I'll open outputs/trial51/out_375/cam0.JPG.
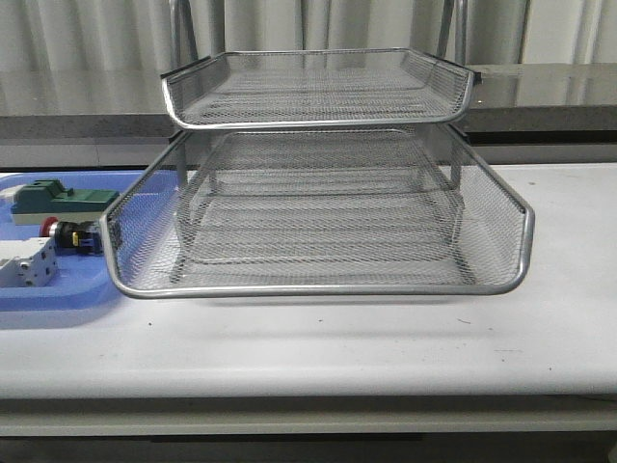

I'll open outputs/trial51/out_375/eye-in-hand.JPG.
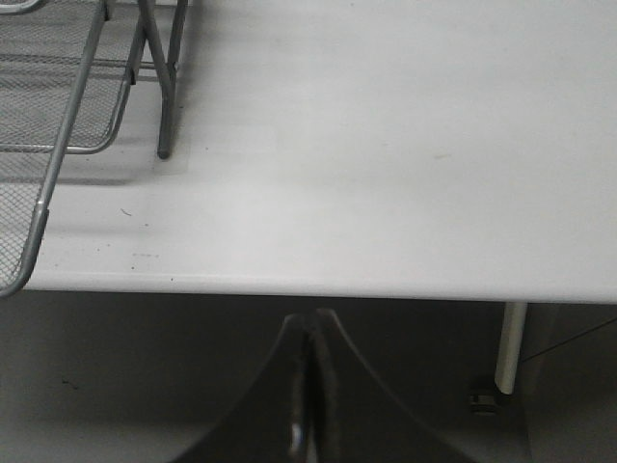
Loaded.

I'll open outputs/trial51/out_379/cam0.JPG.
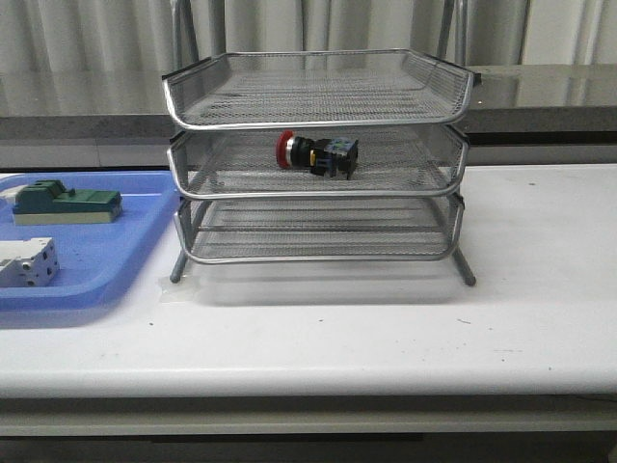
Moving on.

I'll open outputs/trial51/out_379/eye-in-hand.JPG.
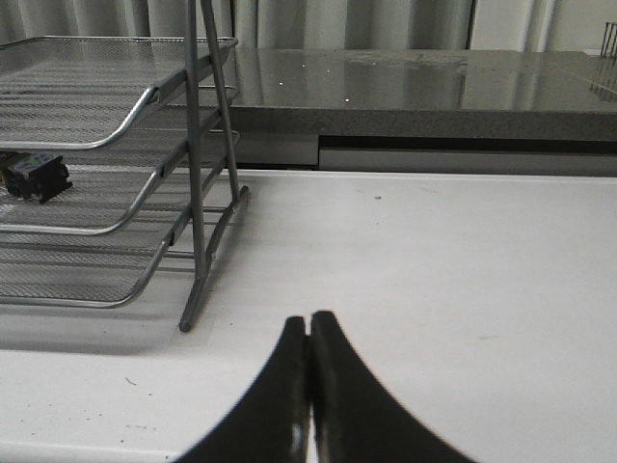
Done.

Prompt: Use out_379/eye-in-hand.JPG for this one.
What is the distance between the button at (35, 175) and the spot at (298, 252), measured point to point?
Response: About 24.7 centimeters.

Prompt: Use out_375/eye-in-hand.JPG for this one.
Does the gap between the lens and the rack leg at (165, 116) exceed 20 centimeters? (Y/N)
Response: Y.

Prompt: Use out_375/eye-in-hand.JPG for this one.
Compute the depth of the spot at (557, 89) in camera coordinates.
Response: 45.9 centimeters from the camera.

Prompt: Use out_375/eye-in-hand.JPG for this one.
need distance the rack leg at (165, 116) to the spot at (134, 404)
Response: It comes to 69.3 centimeters.

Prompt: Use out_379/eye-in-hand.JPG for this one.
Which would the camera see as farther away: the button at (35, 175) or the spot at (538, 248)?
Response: I'd go with the spot at (538, 248).

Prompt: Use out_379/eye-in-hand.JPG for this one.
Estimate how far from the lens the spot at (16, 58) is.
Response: 54.4 centimeters.

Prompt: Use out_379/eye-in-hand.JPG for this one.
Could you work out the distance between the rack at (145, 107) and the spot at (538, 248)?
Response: Somewhere around 41.1 centimeters.

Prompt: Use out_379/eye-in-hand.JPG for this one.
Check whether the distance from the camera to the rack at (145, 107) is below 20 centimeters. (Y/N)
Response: N.

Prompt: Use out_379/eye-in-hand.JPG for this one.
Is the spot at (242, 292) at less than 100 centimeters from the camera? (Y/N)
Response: Y.

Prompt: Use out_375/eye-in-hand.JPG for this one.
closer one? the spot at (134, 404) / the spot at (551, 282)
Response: The closer one is the spot at (551, 282).

